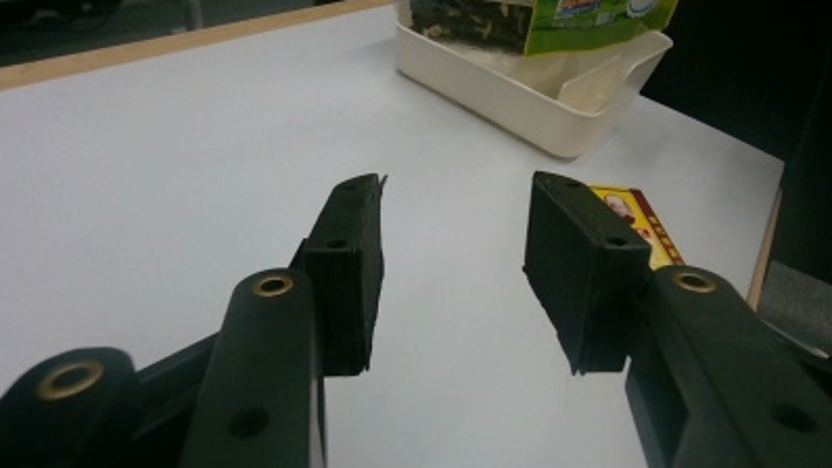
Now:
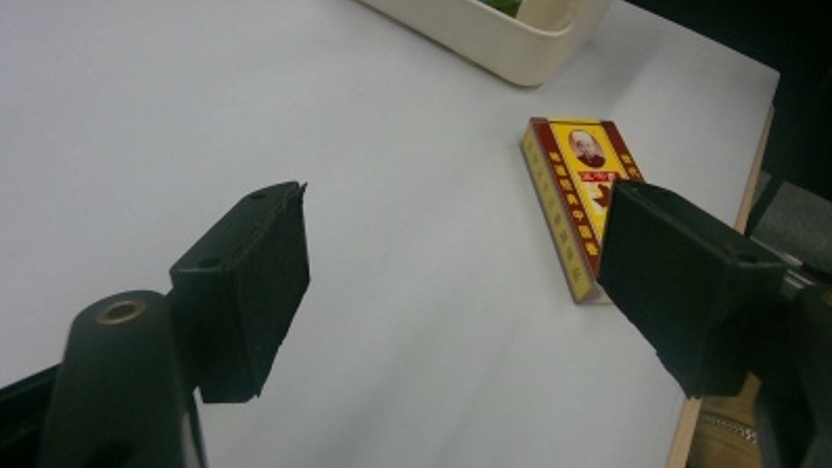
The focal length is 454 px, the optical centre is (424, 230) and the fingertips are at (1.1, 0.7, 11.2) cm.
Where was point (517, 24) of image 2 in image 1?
[558, 104]
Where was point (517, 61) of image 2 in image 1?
[557, 136]
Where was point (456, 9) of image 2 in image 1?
[506, 92]
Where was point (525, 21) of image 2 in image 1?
[565, 103]
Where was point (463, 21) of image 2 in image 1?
[511, 103]
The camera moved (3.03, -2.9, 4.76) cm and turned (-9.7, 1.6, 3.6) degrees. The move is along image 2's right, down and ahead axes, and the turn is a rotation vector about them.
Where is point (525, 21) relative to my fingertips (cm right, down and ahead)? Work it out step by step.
Match in image 1: (565, 103)
Lens distortion: small
Without the rotation = (565, 103) rotated by (9.7, -1.6, -3.6) degrees = (549, 8)
Parallax in x = 549 − 525 = 24 px
Pixels from centre = 549 − 424 = 125 px
Depth = (focal length × move right − pixels from centre × move ahead) / parallax = (454 × 3.03 − 125 × 4.76) / 24 = (1375.62 − 595) / 24 = 780.62 / 24 = 32.5 cm
Right of the camera ≈ 7.4 cm
Down from the camera ≈ -15.1 cm
Offset = (right, down, depth) − fingertips = (7.4, -15.1, 32.5) − (1.1, 0.7, 11.2) = (6.3, -15.8, 21.3) cm
Between the fingers? no
